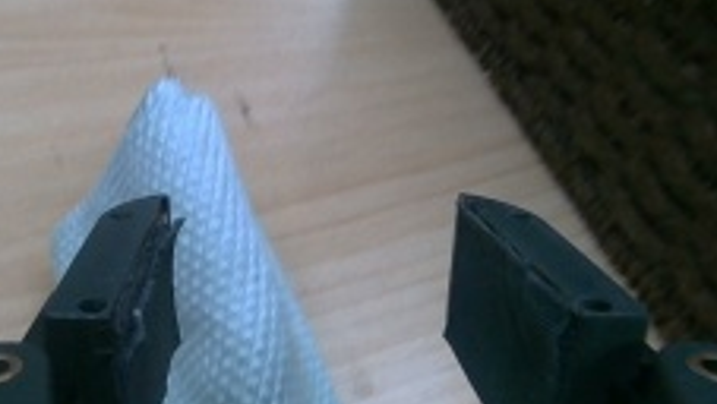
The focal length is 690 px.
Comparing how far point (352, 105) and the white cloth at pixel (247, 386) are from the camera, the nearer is the white cloth at pixel (247, 386).
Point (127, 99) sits 0.221 m from the camera.
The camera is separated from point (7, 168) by 0.195 m.
